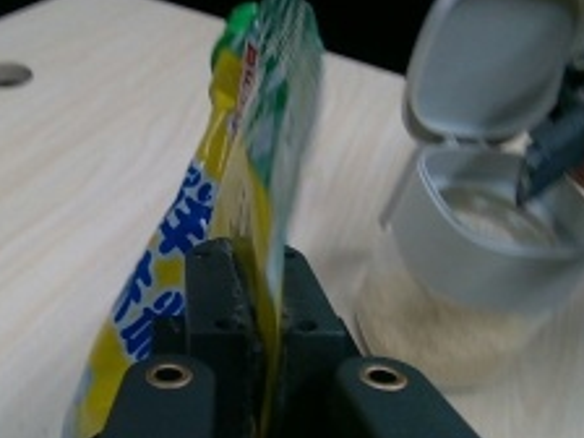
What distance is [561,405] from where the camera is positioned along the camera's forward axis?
1.053 feet

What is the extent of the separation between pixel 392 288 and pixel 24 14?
490 millimetres

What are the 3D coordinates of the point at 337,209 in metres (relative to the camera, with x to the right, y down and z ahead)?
(0.030, -0.006, 0.412)

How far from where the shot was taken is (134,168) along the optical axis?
398mm

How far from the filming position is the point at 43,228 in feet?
1.09

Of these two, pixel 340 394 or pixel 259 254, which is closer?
pixel 340 394

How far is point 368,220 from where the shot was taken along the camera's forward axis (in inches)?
16.17

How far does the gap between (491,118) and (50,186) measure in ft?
0.87

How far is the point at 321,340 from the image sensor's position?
7.8 cm

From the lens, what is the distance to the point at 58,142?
0.40 metres

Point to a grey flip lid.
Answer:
(499, 48)

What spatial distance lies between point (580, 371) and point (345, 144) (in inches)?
9.21

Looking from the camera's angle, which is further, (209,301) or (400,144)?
(400,144)

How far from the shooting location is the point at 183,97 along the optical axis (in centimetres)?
49.1

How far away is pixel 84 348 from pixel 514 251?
200 millimetres

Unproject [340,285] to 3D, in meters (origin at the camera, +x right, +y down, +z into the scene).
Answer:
(0.028, 0.041, 0.353)

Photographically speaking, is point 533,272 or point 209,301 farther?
point 533,272

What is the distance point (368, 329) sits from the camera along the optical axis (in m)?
0.31

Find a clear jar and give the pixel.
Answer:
(470, 290)
